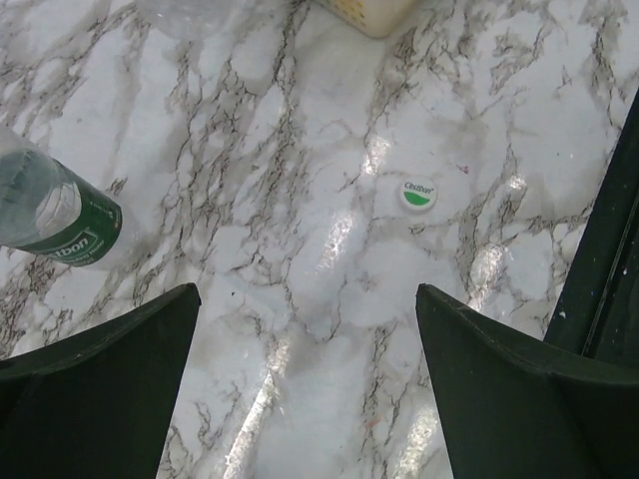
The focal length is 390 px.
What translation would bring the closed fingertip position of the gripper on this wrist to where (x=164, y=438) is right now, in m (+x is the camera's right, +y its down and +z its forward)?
(-0.043, 0.042, -0.028)

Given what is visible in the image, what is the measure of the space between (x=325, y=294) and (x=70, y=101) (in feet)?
1.024

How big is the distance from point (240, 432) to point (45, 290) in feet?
0.674

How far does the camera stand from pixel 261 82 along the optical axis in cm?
36.9

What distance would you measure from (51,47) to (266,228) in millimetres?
300

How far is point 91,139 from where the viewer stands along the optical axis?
14.34 inches

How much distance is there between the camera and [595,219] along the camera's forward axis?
12.72 inches

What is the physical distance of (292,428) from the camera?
0.294 metres

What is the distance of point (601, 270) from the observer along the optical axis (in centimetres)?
31.5

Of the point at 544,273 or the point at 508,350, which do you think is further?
the point at 544,273

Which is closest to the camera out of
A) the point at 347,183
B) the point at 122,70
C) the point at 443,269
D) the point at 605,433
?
the point at 605,433

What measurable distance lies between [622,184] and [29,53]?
575 millimetres

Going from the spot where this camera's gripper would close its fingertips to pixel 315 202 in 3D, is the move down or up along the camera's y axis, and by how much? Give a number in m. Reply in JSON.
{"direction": "up", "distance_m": 0.055}

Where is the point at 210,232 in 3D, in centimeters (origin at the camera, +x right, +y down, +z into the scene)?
(-9.6, -1.1, 33.6)

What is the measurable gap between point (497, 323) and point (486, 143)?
0.918 feet

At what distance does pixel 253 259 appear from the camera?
32.8 centimetres

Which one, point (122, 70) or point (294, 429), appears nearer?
point (294, 429)

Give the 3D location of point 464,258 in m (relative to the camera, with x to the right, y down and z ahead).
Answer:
(0.116, 0.012, 0.319)

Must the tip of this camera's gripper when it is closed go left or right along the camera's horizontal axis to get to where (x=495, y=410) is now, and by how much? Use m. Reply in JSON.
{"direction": "right", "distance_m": 0.044}

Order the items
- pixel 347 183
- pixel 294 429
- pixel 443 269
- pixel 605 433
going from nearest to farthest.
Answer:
pixel 605 433
pixel 294 429
pixel 443 269
pixel 347 183

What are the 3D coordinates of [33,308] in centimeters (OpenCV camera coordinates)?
(-24.4, 5.5, 32.7)

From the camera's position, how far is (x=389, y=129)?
35.0 cm

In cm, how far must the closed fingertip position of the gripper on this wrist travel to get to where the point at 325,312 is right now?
16.9

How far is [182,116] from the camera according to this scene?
14.37 inches

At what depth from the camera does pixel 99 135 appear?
365 mm

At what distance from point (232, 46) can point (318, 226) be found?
20.4 cm

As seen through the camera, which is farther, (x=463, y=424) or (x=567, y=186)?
(x=567, y=186)
